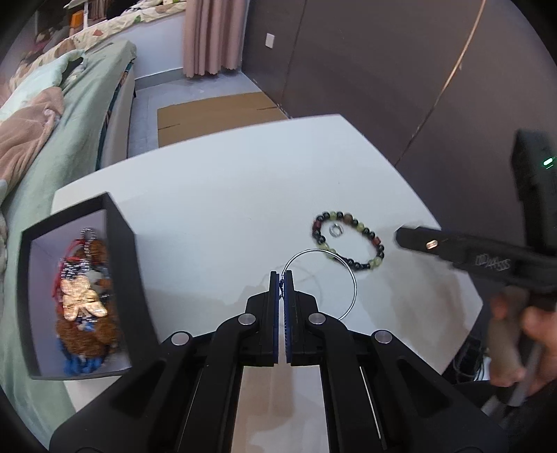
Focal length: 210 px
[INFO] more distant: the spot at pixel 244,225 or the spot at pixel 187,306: spot at pixel 244,225
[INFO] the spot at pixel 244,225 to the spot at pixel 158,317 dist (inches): 4.2
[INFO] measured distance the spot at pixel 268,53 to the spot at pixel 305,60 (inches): 16.0
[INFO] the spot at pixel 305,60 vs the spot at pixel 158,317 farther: spot at pixel 305,60
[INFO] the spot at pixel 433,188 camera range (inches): 20.1
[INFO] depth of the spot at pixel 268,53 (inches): 39.7
